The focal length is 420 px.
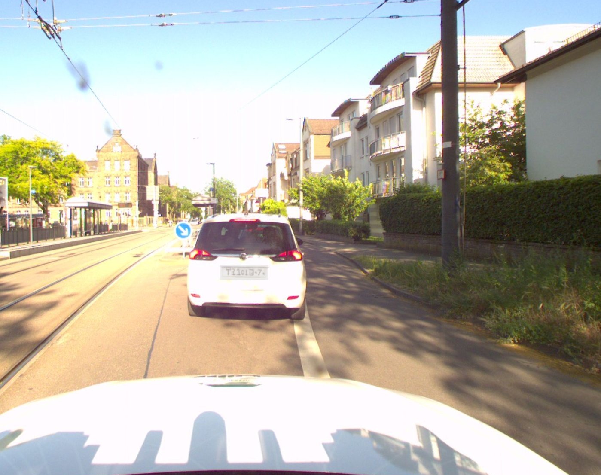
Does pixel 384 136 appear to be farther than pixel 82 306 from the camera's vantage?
Yes

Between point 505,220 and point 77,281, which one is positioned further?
point 505,220

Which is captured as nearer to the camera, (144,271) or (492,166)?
(144,271)

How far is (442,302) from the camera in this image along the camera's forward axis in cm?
760

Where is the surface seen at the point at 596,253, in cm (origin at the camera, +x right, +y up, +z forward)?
(394, -18, 665)

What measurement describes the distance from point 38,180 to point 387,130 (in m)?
46.6

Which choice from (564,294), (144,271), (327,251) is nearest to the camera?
(564,294)

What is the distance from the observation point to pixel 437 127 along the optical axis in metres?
25.1

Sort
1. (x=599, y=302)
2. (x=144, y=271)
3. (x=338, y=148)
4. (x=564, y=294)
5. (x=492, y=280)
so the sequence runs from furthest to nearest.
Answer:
(x=338, y=148) → (x=144, y=271) → (x=492, y=280) → (x=564, y=294) → (x=599, y=302)

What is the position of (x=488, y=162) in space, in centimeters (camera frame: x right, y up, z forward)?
(739, 306, 1864)

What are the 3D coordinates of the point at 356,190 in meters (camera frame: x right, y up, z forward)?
(3.52, 3.19, 29.59)

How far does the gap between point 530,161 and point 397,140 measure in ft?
31.8

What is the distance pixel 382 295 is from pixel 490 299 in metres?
2.79

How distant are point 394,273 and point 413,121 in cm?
1762

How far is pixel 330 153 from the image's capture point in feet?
137

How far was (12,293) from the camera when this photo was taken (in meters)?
7.96

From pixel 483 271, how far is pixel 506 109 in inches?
651

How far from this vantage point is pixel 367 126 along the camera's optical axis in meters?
34.1

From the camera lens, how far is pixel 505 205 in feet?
40.9

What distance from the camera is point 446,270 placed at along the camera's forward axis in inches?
333

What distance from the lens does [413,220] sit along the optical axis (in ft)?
56.9

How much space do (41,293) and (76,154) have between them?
51256 millimetres

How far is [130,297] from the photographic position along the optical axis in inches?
311
